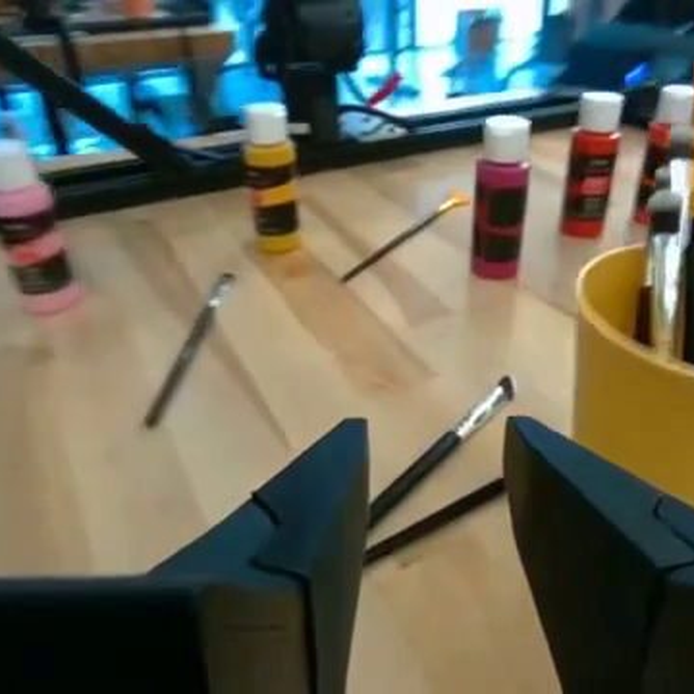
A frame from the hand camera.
Question: You're trying to reach the magenta bottle seen at (504, 193). Move left or right?
Answer: Right

Question: You're trying to reach the yellow-orange bottle seen at (274, 184). Move left or right?
Answer: Left

Question: You're trying to reach the pink bottle seen at (27, 230). Move left or right?
Answer: Left

Question: Along the approach direction, how far is the pink bottle seen at (27, 230) past the fingertips? Roughly is fine.
Answer: 26 cm

Question: From the camera, how far is the magenta bottle seen at (504, 193)? Roughly is fine.
Answer: 38 cm

